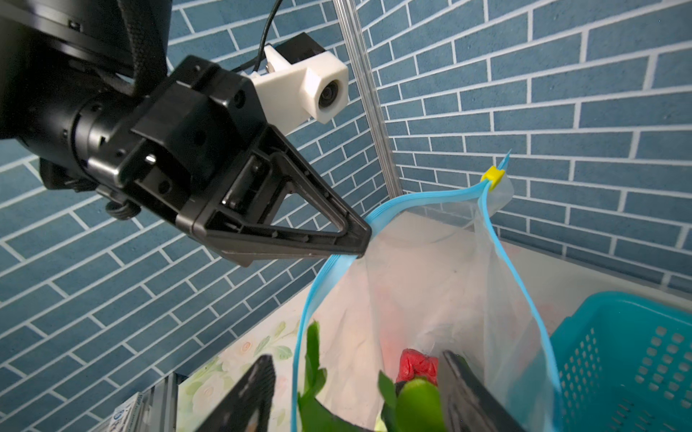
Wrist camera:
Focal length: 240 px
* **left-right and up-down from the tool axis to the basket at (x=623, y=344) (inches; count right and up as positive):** [12.0, -5.7]
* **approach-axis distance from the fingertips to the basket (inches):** 4.8
